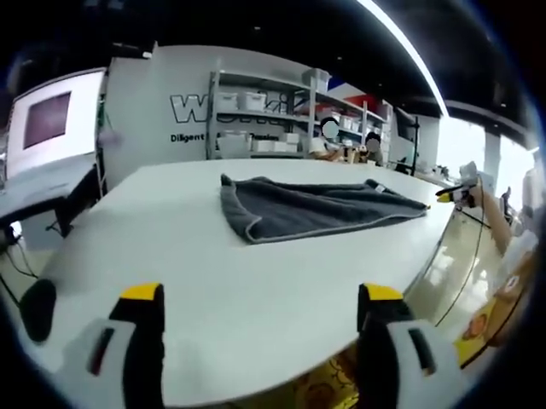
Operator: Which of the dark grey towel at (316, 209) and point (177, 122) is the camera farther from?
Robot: point (177, 122)
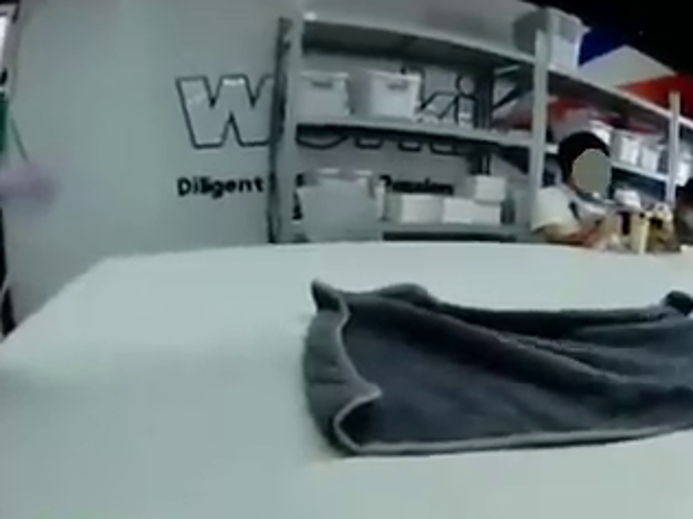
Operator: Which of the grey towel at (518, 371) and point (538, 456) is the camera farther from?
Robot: the grey towel at (518, 371)
